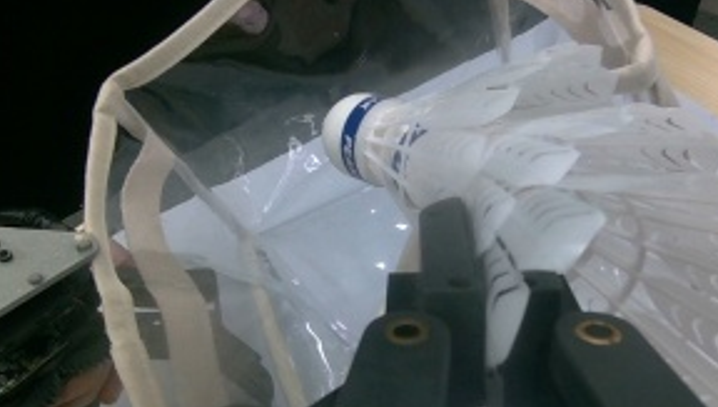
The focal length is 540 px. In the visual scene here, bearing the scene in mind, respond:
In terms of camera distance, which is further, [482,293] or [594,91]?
[594,91]

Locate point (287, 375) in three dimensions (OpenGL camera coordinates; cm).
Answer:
(-4.2, -10.5, -33.5)

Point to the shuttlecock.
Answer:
(479, 148)

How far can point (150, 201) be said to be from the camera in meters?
0.281

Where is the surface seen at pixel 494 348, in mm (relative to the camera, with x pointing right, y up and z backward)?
(21, -22, -82)

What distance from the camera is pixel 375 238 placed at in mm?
401

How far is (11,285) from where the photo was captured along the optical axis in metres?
0.197

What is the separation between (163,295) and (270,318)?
13.9cm

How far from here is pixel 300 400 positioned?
0.323m

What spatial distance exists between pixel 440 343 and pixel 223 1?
0.760 feet

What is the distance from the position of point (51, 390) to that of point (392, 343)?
0.733 feet

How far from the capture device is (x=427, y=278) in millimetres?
84

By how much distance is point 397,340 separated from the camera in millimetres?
71

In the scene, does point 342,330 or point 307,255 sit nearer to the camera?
point 342,330

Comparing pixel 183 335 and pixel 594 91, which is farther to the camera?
pixel 183 335

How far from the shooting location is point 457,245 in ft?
0.307

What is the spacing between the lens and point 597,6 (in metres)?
0.236

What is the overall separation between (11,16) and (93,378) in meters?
0.628
